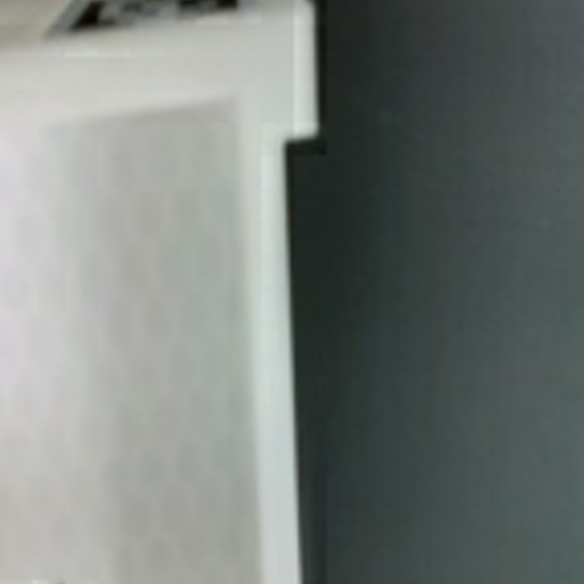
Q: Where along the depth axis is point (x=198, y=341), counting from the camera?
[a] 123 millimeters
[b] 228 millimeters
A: [a]
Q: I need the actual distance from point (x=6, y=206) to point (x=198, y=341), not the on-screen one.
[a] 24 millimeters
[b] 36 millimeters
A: [b]
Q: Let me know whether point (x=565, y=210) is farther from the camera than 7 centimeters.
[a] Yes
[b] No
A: [a]
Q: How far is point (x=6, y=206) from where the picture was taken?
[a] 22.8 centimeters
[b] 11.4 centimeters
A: [b]
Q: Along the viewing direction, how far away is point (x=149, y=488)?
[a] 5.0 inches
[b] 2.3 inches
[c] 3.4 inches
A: [a]
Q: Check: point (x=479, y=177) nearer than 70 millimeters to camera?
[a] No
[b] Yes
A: [a]
